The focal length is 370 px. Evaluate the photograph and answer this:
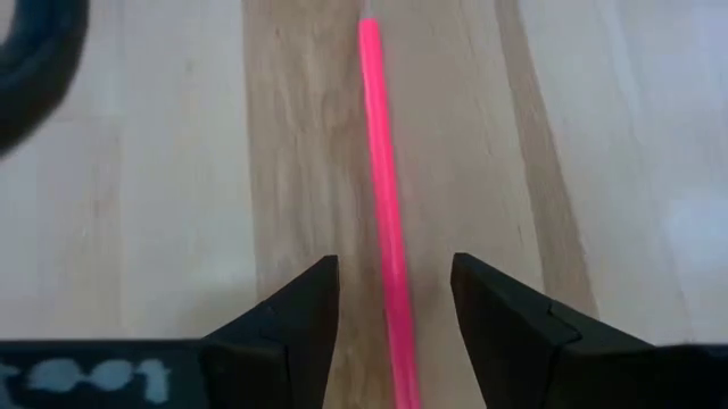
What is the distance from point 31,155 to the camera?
12.2 cm

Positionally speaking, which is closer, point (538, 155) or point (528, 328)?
point (528, 328)

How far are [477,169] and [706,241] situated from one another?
0.079 metres

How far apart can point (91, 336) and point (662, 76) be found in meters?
0.211

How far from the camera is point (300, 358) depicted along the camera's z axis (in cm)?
6.3

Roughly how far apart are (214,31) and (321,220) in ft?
0.259

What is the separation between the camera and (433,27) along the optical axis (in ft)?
0.432

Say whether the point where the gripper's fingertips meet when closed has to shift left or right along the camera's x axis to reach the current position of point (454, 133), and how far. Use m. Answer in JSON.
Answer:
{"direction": "right", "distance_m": 0.020}

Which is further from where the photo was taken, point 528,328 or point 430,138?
point 430,138

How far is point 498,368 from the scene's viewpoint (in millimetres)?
78

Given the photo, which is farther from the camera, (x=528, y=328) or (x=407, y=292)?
(x=407, y=292)

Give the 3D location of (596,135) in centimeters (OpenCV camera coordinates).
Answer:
(7.9, -2.5, 12.6)

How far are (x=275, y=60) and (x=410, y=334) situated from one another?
0.336ft

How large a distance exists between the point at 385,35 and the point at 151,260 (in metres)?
0.110

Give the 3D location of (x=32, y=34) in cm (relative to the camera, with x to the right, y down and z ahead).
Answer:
(-11.7, -6.1, 12.8)

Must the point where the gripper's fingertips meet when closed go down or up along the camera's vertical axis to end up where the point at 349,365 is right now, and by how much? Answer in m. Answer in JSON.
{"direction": "down", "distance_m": 0.029}

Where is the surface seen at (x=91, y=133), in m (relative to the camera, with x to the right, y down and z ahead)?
(-0.093, -0.025, 0.123)

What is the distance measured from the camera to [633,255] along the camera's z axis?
0.119 metres

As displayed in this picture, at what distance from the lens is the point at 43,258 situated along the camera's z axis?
4.58 inches

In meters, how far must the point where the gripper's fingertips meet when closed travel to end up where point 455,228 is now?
0.025

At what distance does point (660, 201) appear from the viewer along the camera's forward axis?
0.123 meters

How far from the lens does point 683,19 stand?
0.134 meters

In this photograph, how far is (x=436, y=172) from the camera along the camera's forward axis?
12.3 centimetres

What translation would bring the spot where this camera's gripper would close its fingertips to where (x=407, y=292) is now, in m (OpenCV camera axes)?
(0.003, 0.007, 0.006)

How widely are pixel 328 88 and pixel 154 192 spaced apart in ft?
0.222
